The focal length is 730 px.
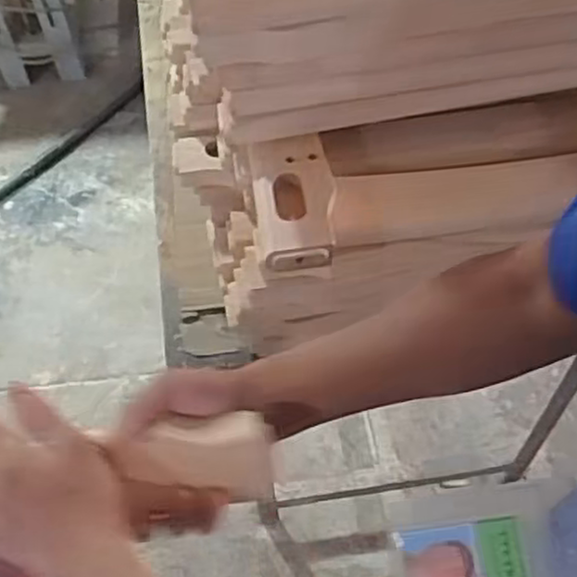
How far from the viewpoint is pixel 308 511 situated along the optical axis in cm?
153.5

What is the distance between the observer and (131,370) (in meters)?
1.70

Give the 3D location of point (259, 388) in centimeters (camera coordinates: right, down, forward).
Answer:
(-2.1, 7.5, 54.1)

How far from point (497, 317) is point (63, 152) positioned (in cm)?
184.0

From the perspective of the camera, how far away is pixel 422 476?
4.736ft

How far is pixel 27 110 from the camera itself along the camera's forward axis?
7.384ft

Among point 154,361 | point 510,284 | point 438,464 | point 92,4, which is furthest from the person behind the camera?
point 92,4

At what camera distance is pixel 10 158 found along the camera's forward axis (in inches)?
85.59

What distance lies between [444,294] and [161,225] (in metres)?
0.52

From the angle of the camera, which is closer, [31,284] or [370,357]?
[370,357]

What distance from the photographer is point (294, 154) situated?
71.0 centimetres

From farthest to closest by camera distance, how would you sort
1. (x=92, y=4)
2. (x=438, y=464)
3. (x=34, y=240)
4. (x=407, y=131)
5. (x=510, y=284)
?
(x=92, y=4) > (x=34, y=240) > (x=438, y=464) > (x=407, y=131) > (x=510, y=284)

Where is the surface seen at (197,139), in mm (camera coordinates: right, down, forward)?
(-107, -175, 859)

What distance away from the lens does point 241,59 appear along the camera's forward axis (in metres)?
0.65

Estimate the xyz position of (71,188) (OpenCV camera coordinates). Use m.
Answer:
(-0.618, -0.285, 2.066)

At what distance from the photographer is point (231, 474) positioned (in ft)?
1.72

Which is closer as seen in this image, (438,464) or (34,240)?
(438,464)

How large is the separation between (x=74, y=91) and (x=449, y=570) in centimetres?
224.2

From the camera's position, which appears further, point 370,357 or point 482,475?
point 482,475

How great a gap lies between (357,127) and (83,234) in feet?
4.62

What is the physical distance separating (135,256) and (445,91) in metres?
1.32

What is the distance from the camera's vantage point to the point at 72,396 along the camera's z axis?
1.66m

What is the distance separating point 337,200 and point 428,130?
0.438 ft
